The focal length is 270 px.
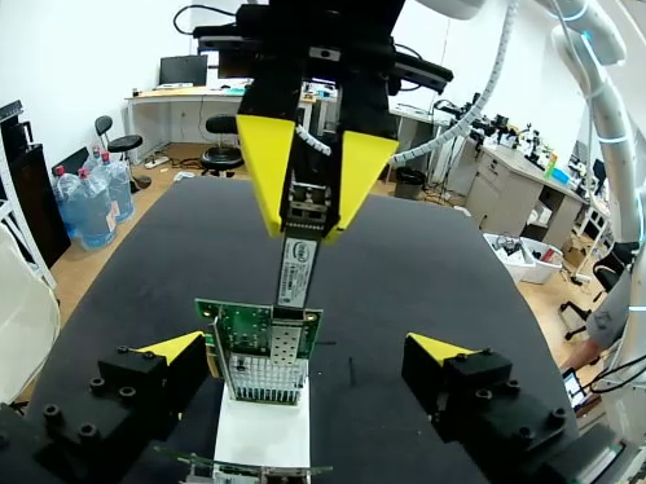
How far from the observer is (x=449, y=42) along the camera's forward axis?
2.048 m

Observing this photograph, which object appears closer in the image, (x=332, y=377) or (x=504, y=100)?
(x=332, y=377)

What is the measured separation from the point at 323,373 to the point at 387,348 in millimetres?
82

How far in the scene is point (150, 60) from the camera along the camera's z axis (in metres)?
1.965

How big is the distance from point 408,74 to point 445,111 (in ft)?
7.666

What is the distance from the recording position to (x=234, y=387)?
184mm

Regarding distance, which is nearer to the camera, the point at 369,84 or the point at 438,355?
the point at 438,355

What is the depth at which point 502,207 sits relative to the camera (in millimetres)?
1588

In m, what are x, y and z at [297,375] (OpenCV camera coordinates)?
(-0.017, 0.095, 0.176)

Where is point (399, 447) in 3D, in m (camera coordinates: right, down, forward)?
(0.075, 0.191, 0.194)

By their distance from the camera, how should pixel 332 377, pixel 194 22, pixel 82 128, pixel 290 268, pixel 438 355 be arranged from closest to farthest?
pixel 438 355 → pixel 290 268 → pixel 332 377 → pixel 82 128 → pixel 194 22

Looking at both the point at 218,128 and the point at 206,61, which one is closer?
the point at 218,128

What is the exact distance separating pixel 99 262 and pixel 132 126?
162.0 cm

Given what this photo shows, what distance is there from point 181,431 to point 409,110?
8.685 ft

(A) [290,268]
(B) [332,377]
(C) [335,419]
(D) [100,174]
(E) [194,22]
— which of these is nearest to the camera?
(A) [290,268]

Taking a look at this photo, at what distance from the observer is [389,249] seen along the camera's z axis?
0.443 m

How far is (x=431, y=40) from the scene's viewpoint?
2.080m

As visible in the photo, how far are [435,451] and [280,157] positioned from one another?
0.929 ft

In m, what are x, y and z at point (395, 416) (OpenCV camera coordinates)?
(0.074, 0.171, 0.222)

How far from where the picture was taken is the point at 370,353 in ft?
0.919

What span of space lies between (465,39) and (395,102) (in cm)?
118.5

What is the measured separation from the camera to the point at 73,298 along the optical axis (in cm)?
97.2

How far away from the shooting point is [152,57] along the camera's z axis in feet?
6.457
